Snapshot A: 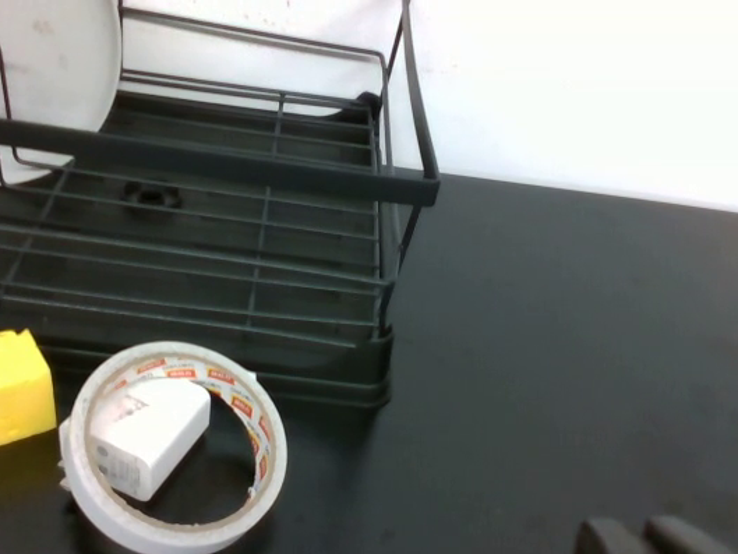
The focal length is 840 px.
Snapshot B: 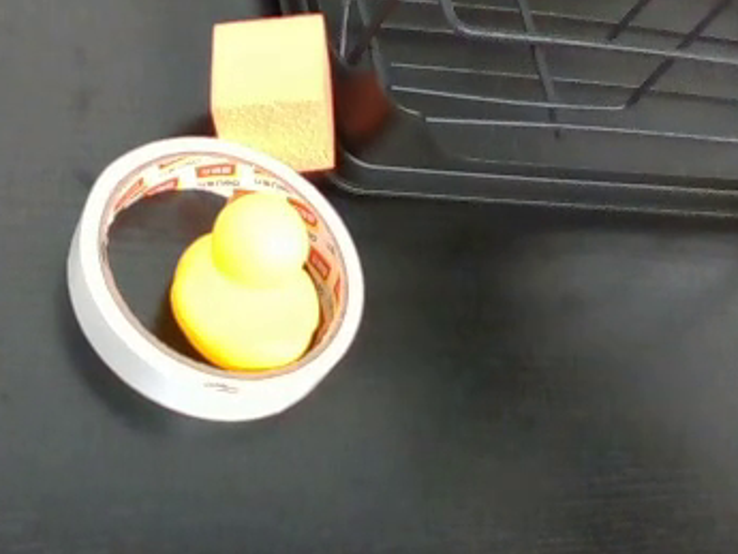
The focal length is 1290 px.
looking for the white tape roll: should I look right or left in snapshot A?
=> left
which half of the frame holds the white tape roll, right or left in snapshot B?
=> left
